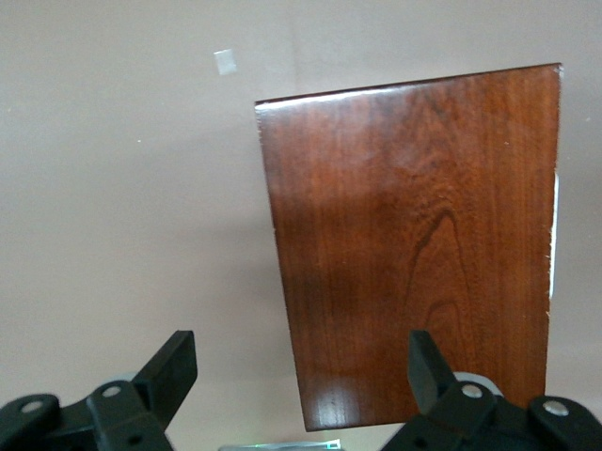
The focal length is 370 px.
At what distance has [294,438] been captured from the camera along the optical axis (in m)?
0.644

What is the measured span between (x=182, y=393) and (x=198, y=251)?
0.435 metres

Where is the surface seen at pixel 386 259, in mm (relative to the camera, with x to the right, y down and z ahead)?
(77, 28, 341)

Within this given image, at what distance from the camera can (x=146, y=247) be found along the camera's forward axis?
55.8 centimetres

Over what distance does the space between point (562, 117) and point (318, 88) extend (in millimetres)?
343

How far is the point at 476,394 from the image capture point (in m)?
0.101

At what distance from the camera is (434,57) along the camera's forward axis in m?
0.489

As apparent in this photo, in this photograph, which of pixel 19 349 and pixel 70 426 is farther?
pixel 19 349

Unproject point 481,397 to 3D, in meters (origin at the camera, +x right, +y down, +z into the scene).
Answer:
(0.050, 0.047, 0.101)

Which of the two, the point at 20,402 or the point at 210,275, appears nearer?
the point at 20,402

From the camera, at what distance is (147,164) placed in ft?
1.726

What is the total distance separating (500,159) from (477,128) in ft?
0.116

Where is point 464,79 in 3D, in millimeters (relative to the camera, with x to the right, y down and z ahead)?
(133, -125, 301)

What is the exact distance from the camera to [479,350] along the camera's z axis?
366 mm

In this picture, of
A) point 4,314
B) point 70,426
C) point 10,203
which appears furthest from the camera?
point 4,314

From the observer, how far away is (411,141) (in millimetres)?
313

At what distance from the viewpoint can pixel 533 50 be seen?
0.484 m

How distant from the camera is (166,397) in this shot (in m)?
0.126

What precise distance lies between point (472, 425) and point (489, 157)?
0.278 meters

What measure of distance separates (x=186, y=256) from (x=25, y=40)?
360mm

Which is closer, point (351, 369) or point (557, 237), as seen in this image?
point (351, 369)

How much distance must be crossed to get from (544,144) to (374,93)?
0.155 metres

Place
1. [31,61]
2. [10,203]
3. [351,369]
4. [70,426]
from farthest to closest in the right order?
[10,203] → [31,61] → [351,369] → [70,426]
